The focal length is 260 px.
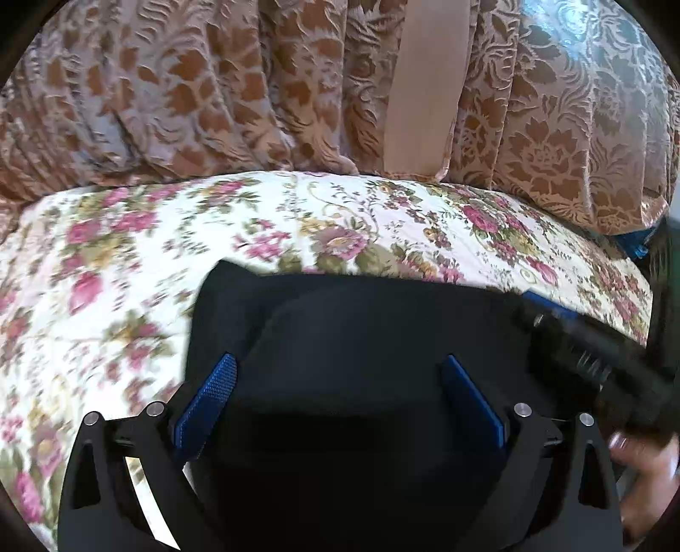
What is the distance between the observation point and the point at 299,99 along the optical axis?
300mm

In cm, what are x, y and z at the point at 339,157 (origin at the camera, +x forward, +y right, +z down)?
(36.9, -0.1, -19.4)

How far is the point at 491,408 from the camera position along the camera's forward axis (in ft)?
0.228

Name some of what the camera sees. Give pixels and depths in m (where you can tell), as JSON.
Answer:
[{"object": "plain beige band", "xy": [425, 85]}, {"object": "black pants", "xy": [361, 322]}, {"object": "floral bedspread", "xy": [126, 263], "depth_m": 0.208}]

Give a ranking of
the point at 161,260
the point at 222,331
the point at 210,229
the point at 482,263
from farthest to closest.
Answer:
the point at 482,263 > the point at 210,229 > the point at 161,260 > the point at 222,331

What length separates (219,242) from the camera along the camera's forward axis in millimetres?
241

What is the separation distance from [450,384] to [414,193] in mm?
324

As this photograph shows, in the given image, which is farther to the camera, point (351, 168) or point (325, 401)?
point (351, 168)

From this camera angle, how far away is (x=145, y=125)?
0.798 ft

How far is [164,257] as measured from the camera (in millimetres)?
218

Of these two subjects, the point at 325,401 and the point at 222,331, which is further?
the point at 222,331

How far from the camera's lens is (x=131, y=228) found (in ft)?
0.797

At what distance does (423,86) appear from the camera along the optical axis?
0.893 ft

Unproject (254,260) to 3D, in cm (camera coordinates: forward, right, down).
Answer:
(23.1, -7.9, -2.1)

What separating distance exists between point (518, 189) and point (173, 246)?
25.41 inches

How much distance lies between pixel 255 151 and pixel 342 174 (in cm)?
14.6

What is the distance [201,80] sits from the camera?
0.229 meters

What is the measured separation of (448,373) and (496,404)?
0.041 m
